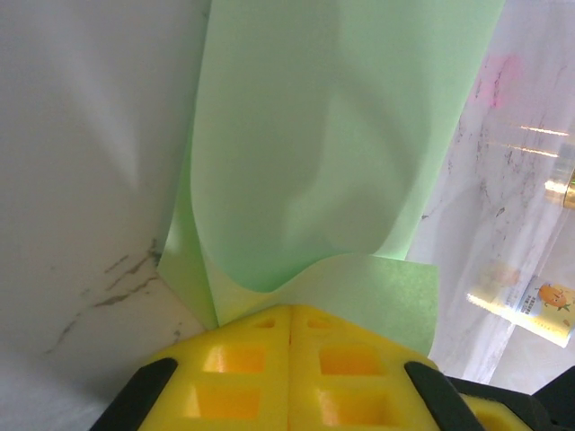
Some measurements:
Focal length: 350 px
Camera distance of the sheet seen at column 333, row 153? ~0.082 metres.
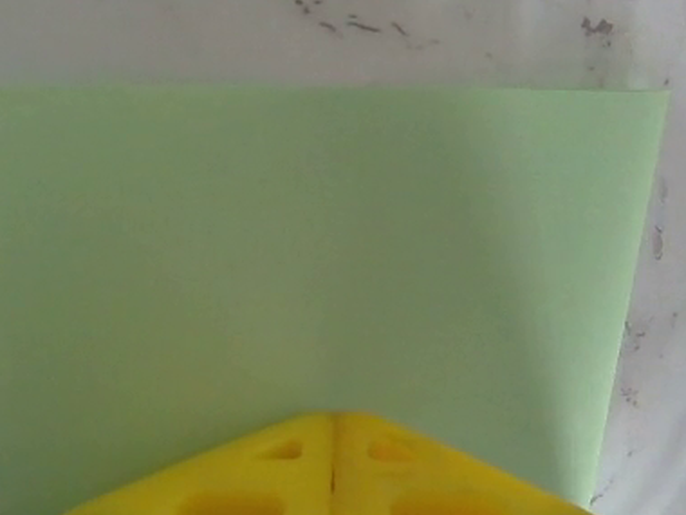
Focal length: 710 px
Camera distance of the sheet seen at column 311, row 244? ~0.081 metres.
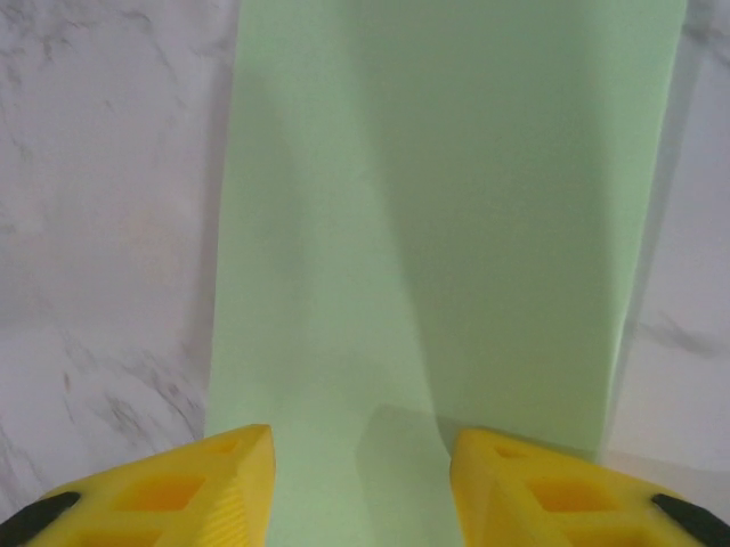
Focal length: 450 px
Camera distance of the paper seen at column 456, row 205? ~0.088 metres.
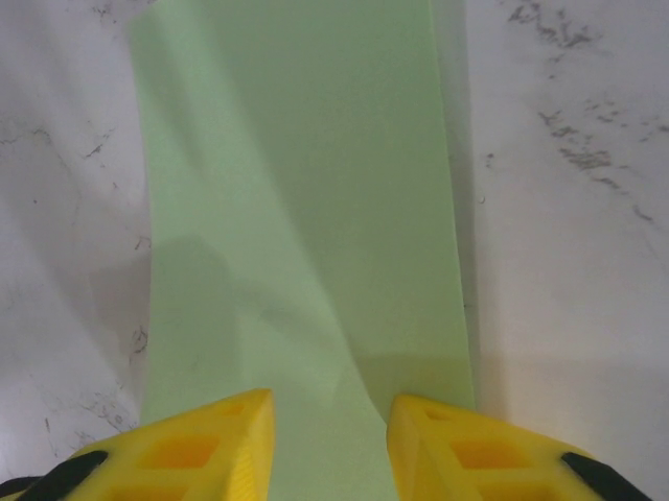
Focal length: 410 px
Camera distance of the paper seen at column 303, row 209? ~0.099 metres.
